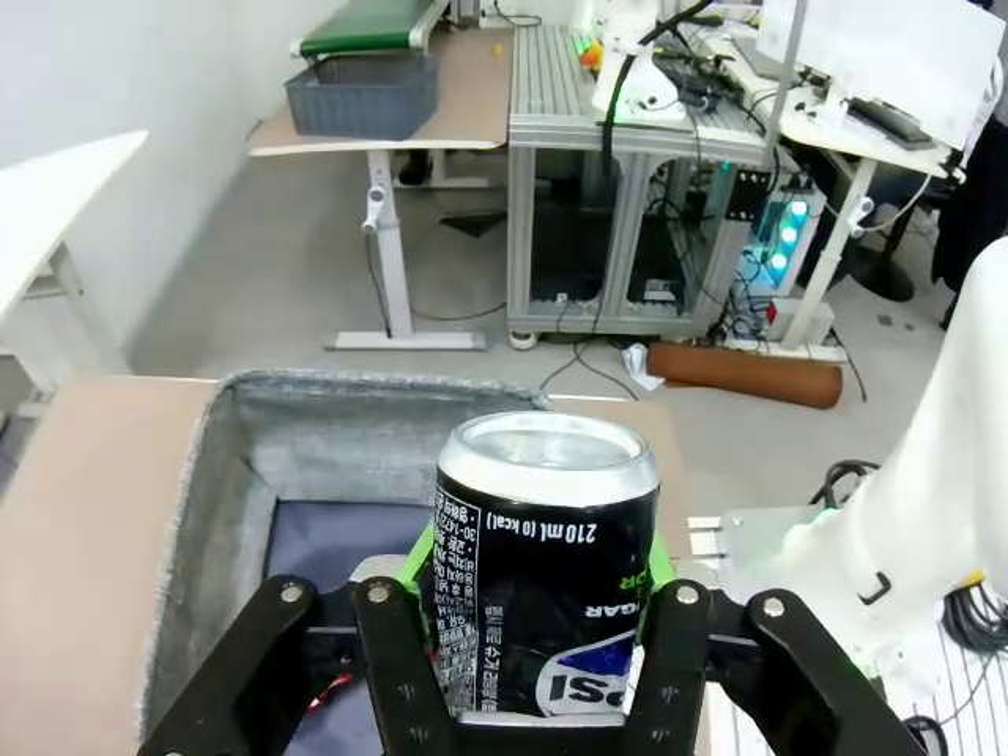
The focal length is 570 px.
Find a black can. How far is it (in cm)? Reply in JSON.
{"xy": [547, 495], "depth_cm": 10.4}
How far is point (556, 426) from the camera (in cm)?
12.9
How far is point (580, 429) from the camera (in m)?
0.13
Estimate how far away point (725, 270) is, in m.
1.43
